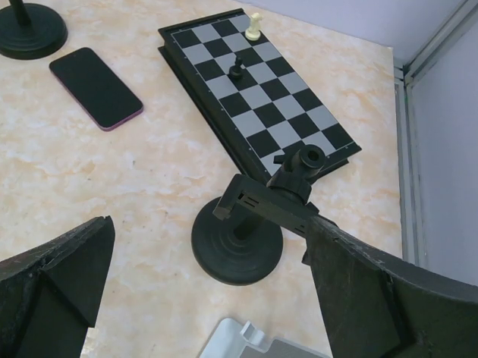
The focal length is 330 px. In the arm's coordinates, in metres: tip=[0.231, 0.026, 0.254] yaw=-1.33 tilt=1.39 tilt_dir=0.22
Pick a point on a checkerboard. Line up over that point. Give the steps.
Checkerboard: at (268, 103)
Where the gripper would land: (177, 307)
Error right in the image ≈ 0.111 m
Error up in the image ≈ 0.271 m
Image right, in the arm's axes = (cos(yaw), sin(yaw)) = (cos(-1.33), sin(-1.33)) = (0.238, -0.971)
Image up, in the arm's axes = (-sin(yaw), cos(yaw)) = (0.971, 0.238)
Move = error right × image right + error up × image up = 0.111 × (0.238, -0.971) + 0.271 × (0.971, 0.238) = (0.290, -0.043) m
New position = tip + move = (0.231, 0.026) + (0.290, -0.043) = (0.521, -0.017) m
Length of the move = √(0.290² + (-0.043)²) = 0.293 m
Lined up before the move (within 0.02 m)? 0.293 ≥ 0.02, so no
